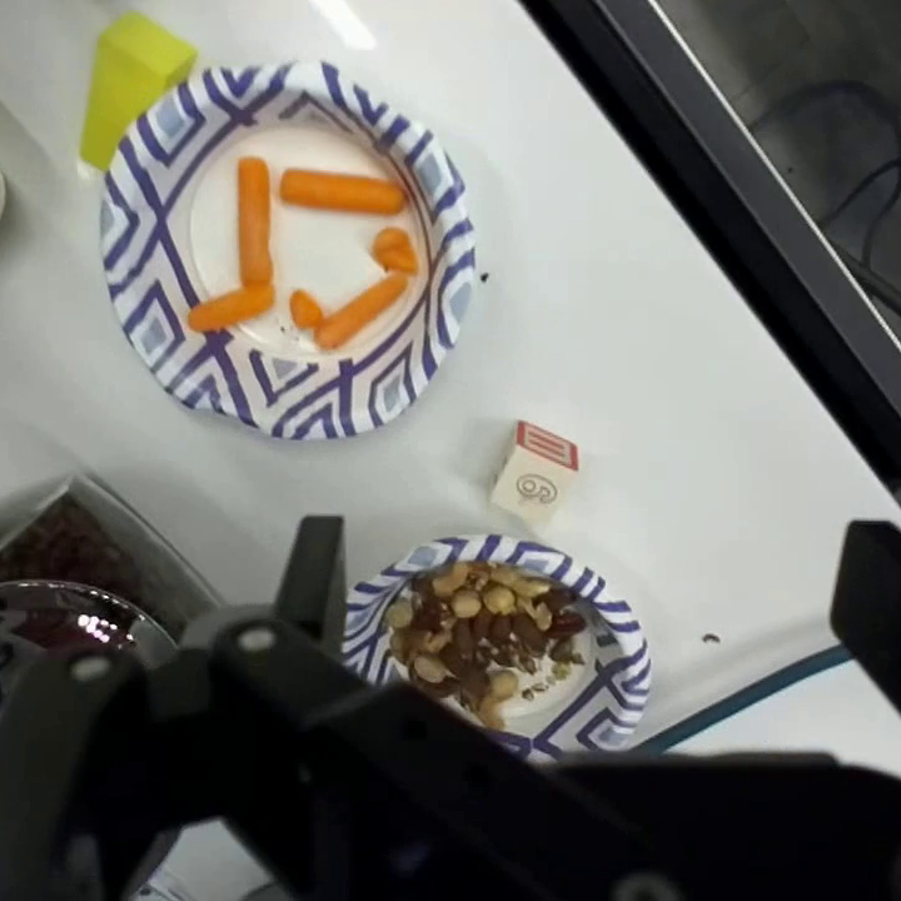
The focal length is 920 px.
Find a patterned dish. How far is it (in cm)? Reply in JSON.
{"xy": [449, 249], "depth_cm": 34.6}
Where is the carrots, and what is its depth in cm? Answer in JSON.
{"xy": [342, 193], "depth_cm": 36.7}
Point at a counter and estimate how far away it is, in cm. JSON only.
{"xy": [608, 288], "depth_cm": 38.1}
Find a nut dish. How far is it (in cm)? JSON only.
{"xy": [623, 645], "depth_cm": 41.2}
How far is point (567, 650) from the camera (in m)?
0.448
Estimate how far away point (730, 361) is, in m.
0.386
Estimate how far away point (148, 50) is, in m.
0.358
